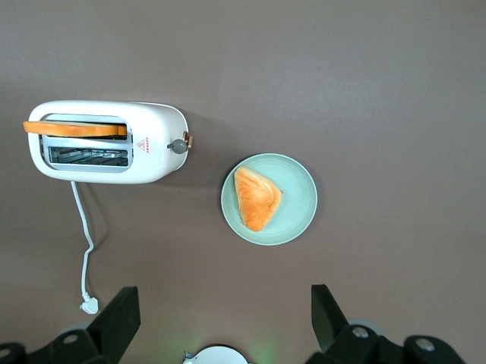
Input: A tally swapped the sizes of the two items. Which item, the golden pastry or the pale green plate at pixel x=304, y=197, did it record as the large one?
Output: the golden pastry
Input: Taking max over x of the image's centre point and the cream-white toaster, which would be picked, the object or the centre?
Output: the centre
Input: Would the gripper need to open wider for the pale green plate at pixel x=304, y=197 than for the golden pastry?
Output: yes
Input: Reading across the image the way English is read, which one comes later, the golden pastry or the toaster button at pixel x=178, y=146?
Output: the golden pastry
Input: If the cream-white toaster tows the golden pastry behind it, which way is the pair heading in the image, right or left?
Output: left
